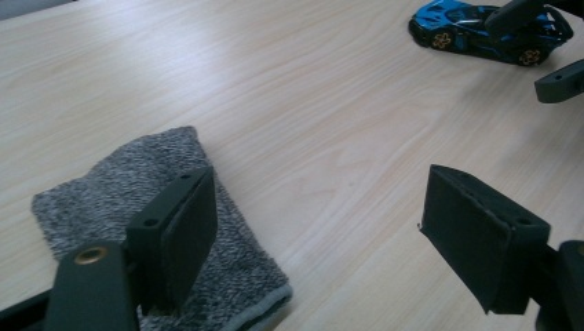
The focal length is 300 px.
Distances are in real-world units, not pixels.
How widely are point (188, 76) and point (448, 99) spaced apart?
0.24 meters

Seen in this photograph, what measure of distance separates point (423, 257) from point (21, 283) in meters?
0.24

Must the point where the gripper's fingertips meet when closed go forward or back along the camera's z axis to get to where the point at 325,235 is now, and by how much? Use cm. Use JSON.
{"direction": "forward", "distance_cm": 8.1}

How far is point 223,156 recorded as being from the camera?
0.23 metres

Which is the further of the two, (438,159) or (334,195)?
(438,159)

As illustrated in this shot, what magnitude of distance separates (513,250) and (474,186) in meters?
0.02

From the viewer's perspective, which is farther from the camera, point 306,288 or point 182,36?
point 182,36

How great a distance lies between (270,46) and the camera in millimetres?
308

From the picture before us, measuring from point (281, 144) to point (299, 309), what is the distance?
0.12 metres

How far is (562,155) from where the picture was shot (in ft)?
0.81

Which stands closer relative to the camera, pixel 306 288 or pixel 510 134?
pixel 306 288

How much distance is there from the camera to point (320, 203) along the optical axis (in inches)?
8.18

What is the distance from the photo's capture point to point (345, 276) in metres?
0.18

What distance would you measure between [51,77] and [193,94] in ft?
0.41

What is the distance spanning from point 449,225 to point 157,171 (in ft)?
0.49

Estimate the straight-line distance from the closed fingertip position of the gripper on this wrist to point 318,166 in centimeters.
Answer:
11.2

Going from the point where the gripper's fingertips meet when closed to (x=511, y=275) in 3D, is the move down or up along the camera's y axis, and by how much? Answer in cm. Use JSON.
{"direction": "down", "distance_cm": 1.7}

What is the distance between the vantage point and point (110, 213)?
0.496 feet

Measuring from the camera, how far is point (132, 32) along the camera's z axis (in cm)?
30.6

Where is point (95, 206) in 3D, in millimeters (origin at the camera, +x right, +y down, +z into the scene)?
(-104, 21, 157)

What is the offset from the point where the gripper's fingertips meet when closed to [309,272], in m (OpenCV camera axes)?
(0.001, 0.057, 0.067)

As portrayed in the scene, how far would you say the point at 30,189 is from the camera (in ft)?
0.66

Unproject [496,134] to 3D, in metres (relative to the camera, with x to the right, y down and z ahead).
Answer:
(0.175, -0.027, 0.255)

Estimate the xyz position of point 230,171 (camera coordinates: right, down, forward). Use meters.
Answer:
(-0.045, 0.004, 0.218)

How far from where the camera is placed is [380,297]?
17.5 cm

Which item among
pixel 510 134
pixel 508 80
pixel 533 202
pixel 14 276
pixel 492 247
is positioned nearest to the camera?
pixel 492 247

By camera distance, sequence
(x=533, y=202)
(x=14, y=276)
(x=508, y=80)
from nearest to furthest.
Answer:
(x=14, y=276), (x=533, y=202), (x=508, y=80)
